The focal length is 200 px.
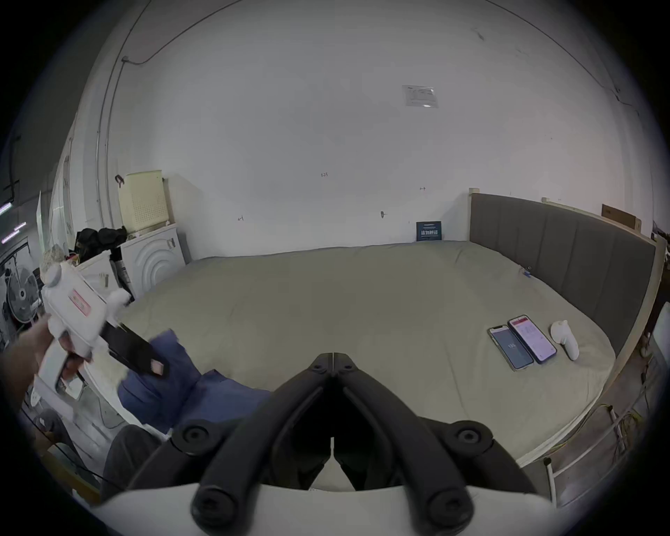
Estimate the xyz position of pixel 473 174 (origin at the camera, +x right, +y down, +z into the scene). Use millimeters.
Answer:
(920, -628, 1017)

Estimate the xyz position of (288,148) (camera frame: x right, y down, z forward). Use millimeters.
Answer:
(-292, -755, 1086)

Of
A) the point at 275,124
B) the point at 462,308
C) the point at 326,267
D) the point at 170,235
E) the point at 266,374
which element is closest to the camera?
the point at 266,374

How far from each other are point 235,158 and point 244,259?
714 millimetres

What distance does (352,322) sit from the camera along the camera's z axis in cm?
51.7

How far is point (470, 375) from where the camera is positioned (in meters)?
0.301

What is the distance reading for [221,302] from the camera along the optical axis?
2.238 feet

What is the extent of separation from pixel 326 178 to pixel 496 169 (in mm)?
1202

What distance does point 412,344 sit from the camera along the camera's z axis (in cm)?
41.2

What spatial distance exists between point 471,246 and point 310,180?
1.031m

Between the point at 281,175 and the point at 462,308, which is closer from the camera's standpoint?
the point at 462,308

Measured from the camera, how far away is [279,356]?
424 millimetres

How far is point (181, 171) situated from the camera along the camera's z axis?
1.172 meters

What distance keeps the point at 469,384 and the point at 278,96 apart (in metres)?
1.623

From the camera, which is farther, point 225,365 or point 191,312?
point 191,312

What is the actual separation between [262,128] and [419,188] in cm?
109.2

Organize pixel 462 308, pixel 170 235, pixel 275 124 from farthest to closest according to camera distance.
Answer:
pixel 170 235 > pixel 275 124 > pixel 462 308

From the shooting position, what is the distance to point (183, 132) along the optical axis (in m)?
1.038

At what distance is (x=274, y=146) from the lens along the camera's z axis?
1.084 meters

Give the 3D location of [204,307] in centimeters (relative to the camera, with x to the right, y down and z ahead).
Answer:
(-50.7, 15.1, 65.4)

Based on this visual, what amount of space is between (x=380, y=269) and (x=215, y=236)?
50.00 inches

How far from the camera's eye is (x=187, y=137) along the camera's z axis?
105.7cm

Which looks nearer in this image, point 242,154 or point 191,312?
point 191,312
